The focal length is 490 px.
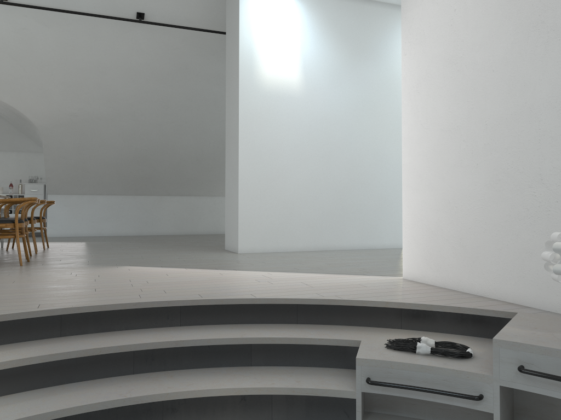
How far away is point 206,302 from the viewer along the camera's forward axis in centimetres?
325

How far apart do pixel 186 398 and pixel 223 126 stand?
7805 millimetres

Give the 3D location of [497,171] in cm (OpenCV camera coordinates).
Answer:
(145, -16, 325)

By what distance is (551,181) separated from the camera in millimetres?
2873

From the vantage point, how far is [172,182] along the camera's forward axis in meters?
10.9

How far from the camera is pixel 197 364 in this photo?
2.88 metres

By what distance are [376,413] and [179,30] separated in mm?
6918

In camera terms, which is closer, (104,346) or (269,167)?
(104,346)

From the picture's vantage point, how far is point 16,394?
248cm

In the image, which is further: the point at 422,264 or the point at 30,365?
the point at 422,264

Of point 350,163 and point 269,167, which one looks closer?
point 269,167

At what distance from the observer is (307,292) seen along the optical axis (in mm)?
3521

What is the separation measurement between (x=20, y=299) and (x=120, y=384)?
1102mm

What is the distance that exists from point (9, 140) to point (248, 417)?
10.1 m

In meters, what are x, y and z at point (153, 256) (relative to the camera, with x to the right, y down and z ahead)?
(-1.61, 0.78, 6.13)

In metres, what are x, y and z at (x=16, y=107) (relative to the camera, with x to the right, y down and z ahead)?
(-4.60, -1.53, 8.44)

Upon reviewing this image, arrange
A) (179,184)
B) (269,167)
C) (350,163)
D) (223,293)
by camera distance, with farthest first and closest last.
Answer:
(179,184)
(350,163)
(269,167)
(223,293)

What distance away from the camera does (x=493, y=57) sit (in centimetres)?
330

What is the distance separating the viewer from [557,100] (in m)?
2.84

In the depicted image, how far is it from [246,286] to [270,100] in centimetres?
369

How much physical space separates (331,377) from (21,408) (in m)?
1.57

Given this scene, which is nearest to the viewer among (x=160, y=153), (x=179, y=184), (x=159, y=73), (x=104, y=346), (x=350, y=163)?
(x=104, y=346)

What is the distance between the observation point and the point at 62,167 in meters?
9.83
